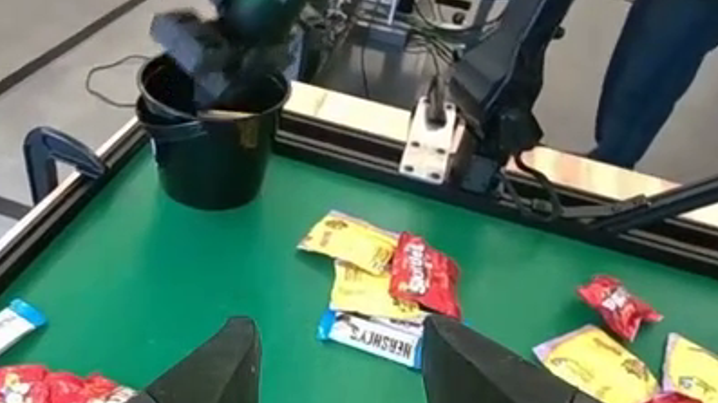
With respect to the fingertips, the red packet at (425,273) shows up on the right side of the frame.
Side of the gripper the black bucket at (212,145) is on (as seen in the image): left
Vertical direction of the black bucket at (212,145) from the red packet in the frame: up
